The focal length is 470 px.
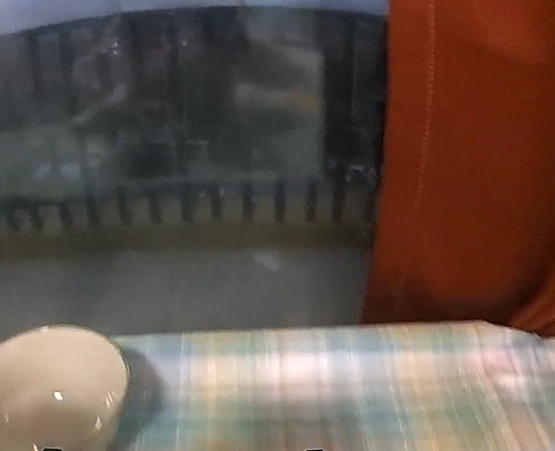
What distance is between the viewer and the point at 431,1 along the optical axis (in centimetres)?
32.1

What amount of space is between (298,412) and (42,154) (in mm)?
403

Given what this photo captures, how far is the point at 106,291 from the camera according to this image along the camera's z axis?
1.952 feet

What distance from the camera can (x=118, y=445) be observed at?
29.6 centimetres

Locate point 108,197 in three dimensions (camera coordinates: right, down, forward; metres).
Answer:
(-0.199, -0.039, 0.536)

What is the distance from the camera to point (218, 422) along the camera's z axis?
1.068 feet

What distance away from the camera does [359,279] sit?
62.8 centimetres

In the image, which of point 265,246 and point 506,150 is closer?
point 506,150

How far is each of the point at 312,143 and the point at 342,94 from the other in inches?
2.67

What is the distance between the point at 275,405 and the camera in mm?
344

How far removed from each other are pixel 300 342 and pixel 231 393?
3.03 inches

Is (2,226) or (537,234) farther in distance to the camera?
(2,226)

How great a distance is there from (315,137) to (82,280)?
1.155 ft

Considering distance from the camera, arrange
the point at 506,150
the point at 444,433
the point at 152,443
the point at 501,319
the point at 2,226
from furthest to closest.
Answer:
the point at 2,226, the point at 501,319, the point at 506,150, the point at 444,433, the point at 152,443

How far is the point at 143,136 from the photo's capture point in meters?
0.510

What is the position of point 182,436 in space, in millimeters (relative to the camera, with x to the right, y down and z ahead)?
(-67, 153, 311)

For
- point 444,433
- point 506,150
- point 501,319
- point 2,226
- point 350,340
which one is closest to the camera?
point 444,433

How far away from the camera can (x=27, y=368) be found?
0.961 ft

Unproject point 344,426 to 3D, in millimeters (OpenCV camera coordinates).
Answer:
(55, 149, 331)

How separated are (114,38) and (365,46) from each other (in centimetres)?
26.4

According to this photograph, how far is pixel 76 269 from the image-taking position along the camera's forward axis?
57.3 centimetres

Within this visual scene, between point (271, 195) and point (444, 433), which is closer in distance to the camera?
point (444, 433)

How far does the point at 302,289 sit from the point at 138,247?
22.3cm
